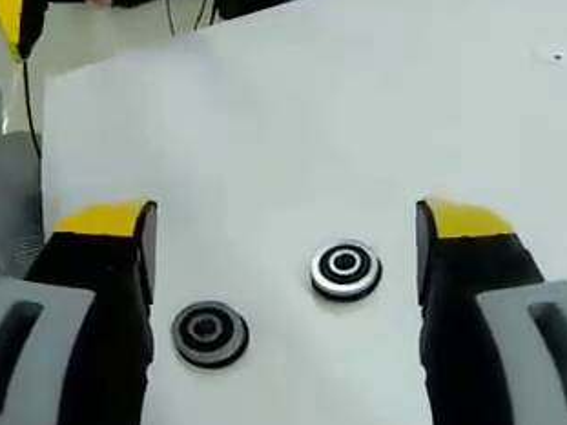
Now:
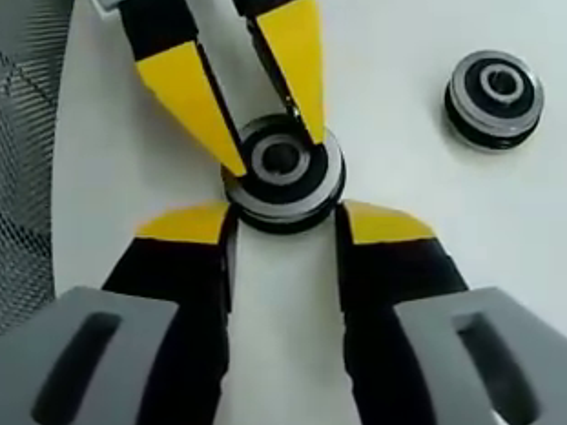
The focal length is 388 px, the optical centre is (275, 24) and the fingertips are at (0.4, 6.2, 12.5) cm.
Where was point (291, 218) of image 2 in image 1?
[214, 359]
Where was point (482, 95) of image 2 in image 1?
[331, 273]
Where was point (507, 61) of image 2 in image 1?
[351, 245]
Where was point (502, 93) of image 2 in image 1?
[345, 269]
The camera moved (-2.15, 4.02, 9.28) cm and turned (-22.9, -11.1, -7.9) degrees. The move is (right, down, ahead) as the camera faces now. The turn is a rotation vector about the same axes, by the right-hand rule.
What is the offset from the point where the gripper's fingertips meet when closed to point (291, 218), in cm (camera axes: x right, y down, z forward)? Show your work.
Same point in image 1: (214, 359)
Lens distortion: too large to triangulate
Estimated depth: about 11.1 cm
Right of the camera: about 0.5 cm
Down from the camera: about 6.1 cm
From the fingertips = (right, down, depth) - fingertips = (0.5, 6.1, 11.1) - (0.4, 6.2, 12.5) = (0.1, -0.1, -1.4) cm
Would closing now pinch that exact spot? yes
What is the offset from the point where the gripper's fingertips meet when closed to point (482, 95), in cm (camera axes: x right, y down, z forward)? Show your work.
Same point in image 1: (331, 273)
Lens distortion: too large to triangulate
Estimated depth: about 13.1 cm
Right of the camera: about 7.8 cm
Down from the camera: about 2.7 cm
From the fingertips = (right, down, depth) - fingertips = (7.8, 2.7, 13.1) - (0.4, 6.2, 12.5) = (7.4, -3.5, 0.6) cm
Would closing now pinch that exact spot? no
